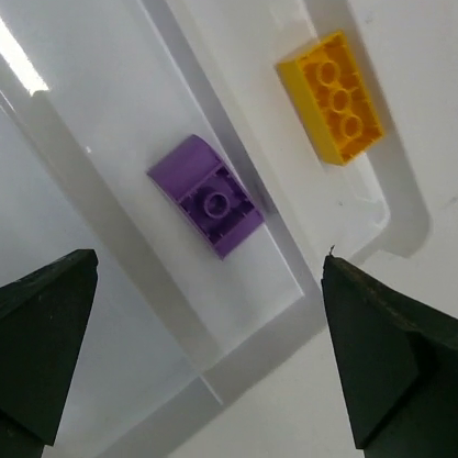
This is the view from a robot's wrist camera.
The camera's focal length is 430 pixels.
For an observer opposite the camera and looking at it, does the orange brick at (333, 97) appear to the right of the purple brick at (207, 204)?
(A) yes
(B) no
Answer:
(B)
Viewing this photo the right way up, on which side of the purple brick at (207, 204) does the orange brick at (333, 97) appear: left or right?
(A) right
(B) left
Answer:
(A)
